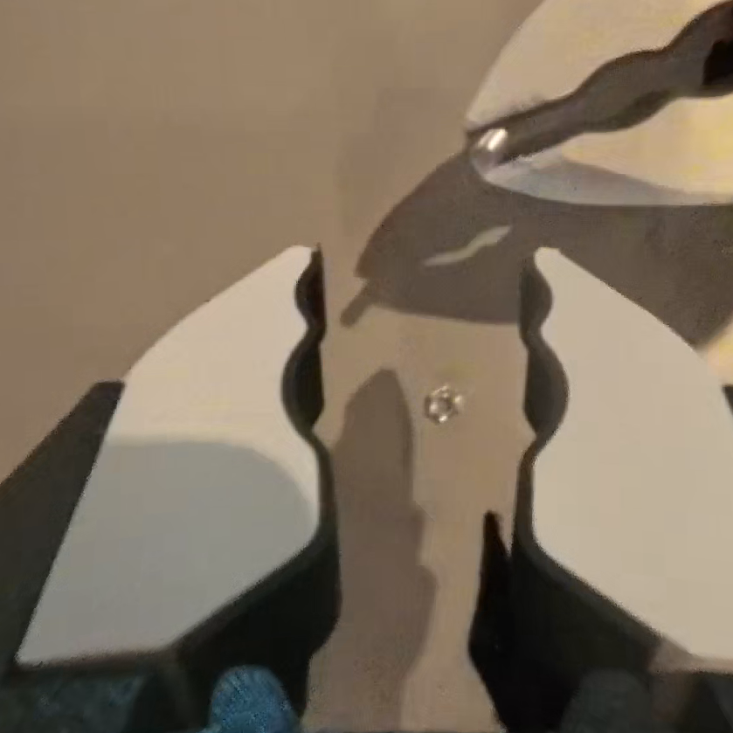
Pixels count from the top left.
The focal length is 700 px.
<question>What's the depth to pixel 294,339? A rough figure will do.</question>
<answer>4 inches</answer>
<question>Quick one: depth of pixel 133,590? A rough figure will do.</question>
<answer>3 inches</answer>
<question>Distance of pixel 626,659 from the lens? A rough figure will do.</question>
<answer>3 inches</answer>
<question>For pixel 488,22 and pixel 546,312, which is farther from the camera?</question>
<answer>pixel 488,22</answer>
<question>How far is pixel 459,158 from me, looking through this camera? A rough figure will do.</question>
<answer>10 inches</answer>
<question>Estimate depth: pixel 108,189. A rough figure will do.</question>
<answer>10 inches</answer>
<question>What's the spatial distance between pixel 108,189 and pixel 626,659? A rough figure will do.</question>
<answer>10 inches</answer>
